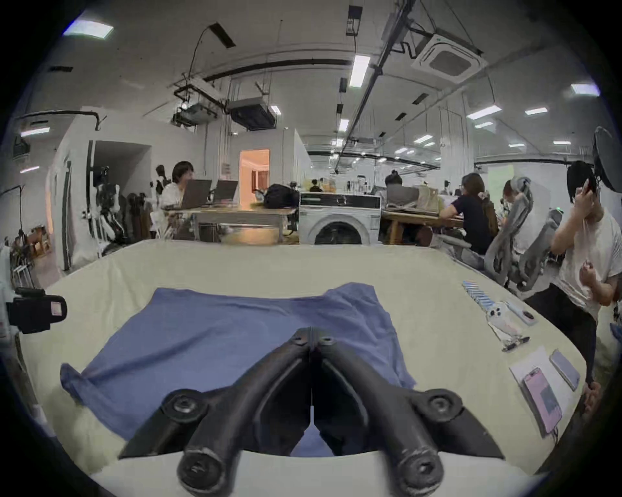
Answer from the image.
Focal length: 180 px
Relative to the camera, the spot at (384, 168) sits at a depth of 6.9 m.
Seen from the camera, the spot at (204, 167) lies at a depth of 5.0 m.
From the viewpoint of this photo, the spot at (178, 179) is 1.4 m away.
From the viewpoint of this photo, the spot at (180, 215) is 1.6 m away.
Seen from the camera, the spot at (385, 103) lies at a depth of 5.4 m.
